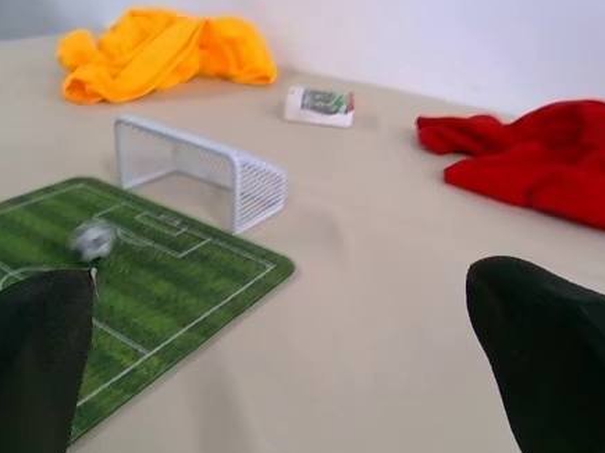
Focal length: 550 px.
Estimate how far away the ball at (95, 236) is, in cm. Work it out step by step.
True size ≈ 2.8 cm
Endpoints: (78, 255), (109, 223)
Size in the image = √((109 − 78)² + (255 − 223)²) = 45 px
Distance = focal length × true size / size in the image = 550 × 2.8 / 45 = 34.2 cm
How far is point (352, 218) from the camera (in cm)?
41.1
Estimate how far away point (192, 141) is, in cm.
36.1
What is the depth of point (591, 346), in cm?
6.7
